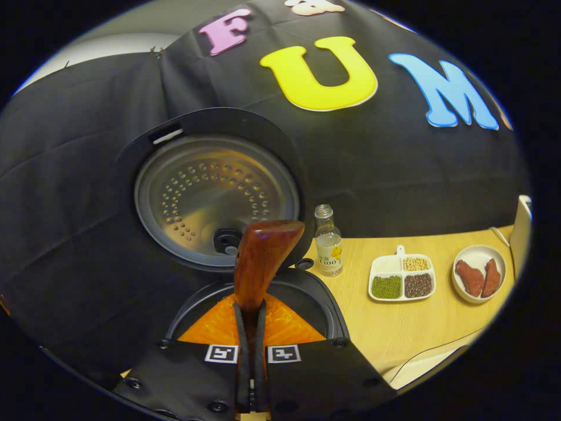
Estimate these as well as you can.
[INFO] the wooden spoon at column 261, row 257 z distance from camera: 0.09 m
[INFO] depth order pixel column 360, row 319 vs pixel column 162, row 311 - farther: pixel column 162, row 311
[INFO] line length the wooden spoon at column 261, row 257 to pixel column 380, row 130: 0.57 m
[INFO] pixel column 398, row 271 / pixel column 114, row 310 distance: 1.03 m
